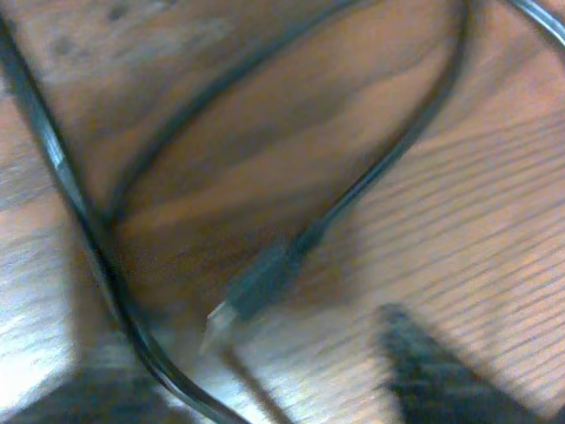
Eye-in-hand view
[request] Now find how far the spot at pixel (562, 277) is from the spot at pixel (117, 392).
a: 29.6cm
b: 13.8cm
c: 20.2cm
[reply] b
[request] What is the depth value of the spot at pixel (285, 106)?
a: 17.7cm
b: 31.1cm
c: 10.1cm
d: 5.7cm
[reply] c
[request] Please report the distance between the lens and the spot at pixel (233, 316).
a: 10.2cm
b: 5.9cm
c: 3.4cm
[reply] a
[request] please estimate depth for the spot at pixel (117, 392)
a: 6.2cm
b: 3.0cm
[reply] a
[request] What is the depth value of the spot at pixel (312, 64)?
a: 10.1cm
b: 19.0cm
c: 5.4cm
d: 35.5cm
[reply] a
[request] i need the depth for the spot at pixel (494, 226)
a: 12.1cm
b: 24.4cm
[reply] a
